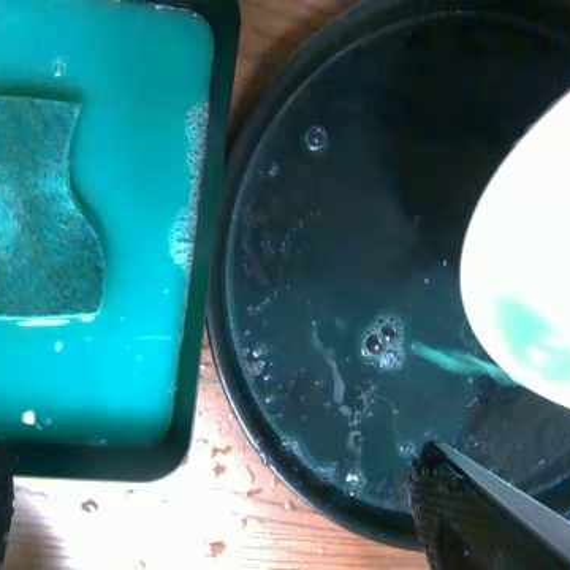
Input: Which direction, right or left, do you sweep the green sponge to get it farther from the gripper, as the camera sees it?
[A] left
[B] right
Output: [A] left
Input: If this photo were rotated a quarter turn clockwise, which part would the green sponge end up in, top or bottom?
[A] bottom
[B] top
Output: [B] top
